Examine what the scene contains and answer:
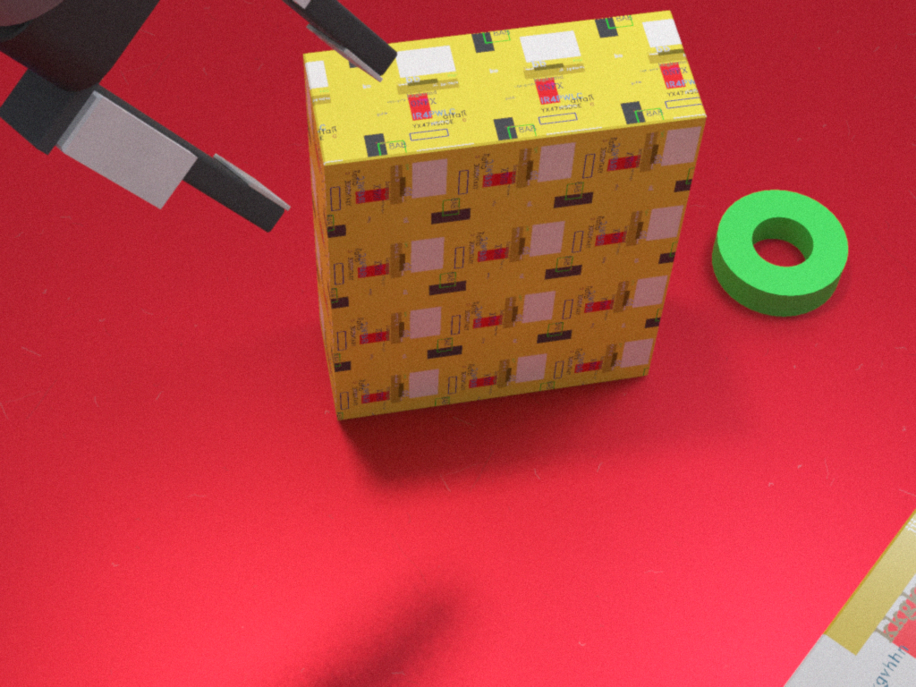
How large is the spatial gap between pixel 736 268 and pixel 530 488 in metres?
0.161

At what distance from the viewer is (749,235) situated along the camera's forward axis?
915 mm

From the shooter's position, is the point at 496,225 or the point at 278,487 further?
the point at 278,487

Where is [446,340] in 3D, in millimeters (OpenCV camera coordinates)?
(-5, -1, 826)

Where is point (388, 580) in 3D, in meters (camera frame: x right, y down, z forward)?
(-0.032, 0.111, 0.823)

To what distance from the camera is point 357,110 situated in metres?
0.717

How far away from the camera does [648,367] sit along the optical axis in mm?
882

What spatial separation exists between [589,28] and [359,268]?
0.142 meters

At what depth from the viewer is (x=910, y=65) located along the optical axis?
1008 mm

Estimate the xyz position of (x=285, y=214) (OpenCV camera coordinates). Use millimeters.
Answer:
(-91, -68, 937)

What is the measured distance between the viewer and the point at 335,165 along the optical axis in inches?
27.66

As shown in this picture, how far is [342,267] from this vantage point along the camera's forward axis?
2.498 feet

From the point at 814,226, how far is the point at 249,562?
1.114 ft

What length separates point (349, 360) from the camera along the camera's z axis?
82.5cm

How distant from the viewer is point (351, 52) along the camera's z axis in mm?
595

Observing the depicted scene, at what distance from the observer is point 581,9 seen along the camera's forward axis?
1.024m

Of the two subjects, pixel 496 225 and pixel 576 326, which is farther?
pixel 576 326

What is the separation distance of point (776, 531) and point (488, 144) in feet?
0.842

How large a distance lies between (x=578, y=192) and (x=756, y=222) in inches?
7.90

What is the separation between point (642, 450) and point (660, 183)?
164mm
